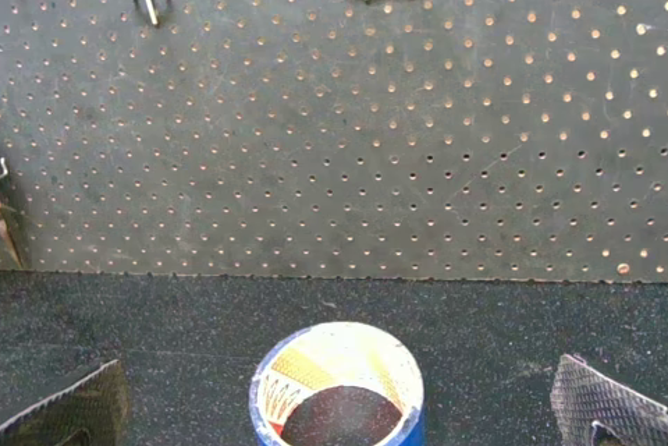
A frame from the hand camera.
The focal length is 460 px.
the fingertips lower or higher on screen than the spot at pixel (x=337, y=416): higher
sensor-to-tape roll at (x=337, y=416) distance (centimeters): 27.1
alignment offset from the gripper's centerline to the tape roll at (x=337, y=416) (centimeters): 0.5 to the left / 15.5 down
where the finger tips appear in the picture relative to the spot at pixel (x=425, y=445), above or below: above
